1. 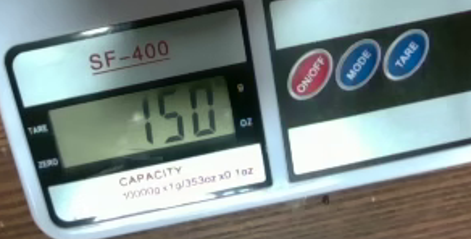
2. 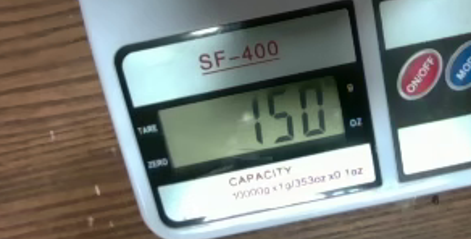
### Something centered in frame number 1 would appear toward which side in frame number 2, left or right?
right

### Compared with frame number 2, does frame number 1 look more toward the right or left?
right

